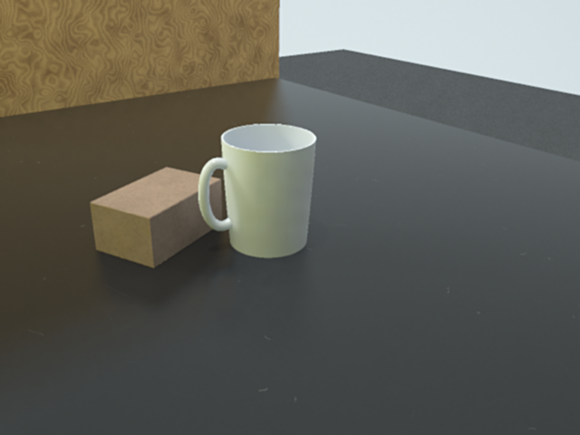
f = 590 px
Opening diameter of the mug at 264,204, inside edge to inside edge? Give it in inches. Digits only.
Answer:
4
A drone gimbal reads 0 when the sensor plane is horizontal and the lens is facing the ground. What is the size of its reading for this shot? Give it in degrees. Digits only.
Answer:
65
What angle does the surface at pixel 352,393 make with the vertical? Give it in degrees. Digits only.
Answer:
90
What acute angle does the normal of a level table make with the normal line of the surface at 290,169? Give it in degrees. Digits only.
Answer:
88
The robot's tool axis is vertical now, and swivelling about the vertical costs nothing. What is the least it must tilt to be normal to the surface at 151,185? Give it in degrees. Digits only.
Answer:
0
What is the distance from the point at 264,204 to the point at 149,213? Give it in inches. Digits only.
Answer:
4
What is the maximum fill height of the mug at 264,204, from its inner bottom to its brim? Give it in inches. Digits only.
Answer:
4
